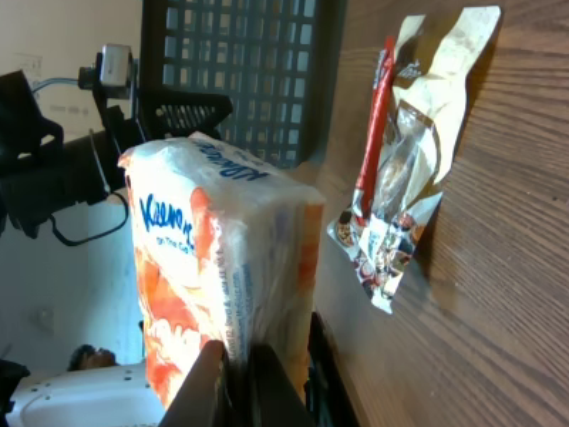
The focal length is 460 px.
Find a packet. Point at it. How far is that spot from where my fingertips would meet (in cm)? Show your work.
Where the fingertips would meet: pixel (242, 367), depth ~ 9.5 cm
Packet: pixel (379, 228), depth ~ 35.7 cm
Ahead = object depth - fingertip depth = 35.7 - 9.5 = 26.2 cm
Right of the fingertips ~ 10.5 cm
Down from the fingertips ~ -1.1 cm
Distance = sqrt(ahead**2 + right**2 + down**2) = sqrt(26.2**2 + 10.5**2 + (-1.1)**2) = 28.2 cm
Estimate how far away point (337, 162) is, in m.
0.622
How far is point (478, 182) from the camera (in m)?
0.285
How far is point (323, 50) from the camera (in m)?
0.650
